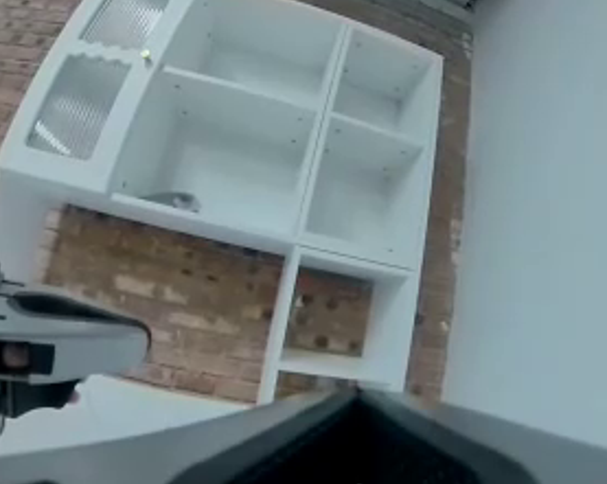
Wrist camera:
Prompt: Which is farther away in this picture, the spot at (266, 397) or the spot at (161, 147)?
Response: The spot at (161, 147).

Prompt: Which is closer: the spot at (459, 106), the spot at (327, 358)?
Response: The spot at (327, 358).

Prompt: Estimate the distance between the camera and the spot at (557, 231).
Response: 0.630 meters.

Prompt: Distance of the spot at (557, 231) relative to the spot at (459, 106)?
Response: 0.728 meters.

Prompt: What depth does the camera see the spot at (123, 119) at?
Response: 0.651 meters.

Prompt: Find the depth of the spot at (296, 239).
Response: 0.690 meters.

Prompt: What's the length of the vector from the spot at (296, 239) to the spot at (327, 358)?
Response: 0.355 meters.

